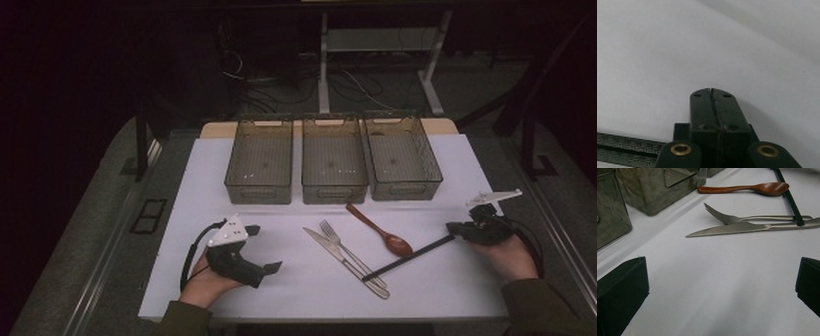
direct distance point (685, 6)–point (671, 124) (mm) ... 64
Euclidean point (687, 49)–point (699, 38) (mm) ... 8
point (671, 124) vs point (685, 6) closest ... point (671, 124)
